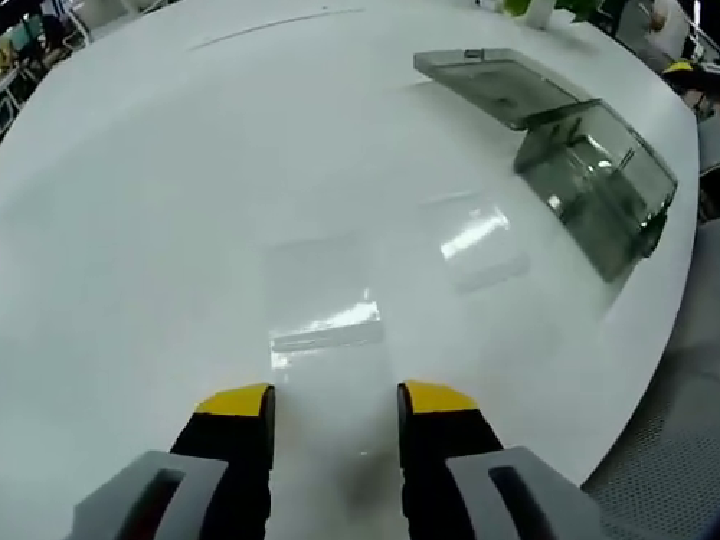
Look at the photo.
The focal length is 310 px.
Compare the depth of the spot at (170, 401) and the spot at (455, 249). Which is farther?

The spot at (455, 249)

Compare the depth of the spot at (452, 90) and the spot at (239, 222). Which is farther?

The spot at (452, 90)

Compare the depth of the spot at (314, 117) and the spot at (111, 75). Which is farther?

The spot at (111, 75)

